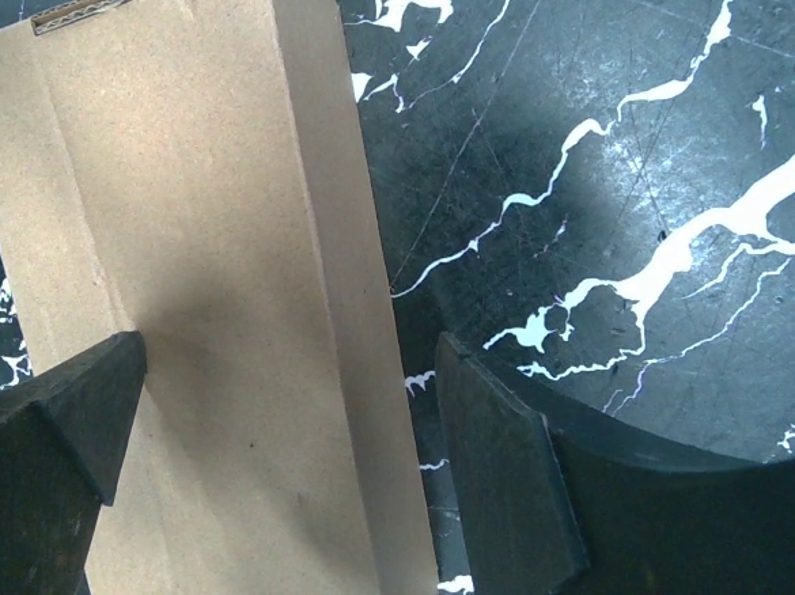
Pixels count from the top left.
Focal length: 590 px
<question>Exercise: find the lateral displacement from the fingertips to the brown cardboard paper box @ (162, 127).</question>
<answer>left: 2.7 cm</answer>
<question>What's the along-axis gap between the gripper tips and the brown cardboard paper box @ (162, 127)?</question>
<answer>2.8 cm</answer>
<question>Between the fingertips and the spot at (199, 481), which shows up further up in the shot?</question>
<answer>the fingertips</answer>
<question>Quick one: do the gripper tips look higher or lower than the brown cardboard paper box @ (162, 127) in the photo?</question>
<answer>lower</answer>
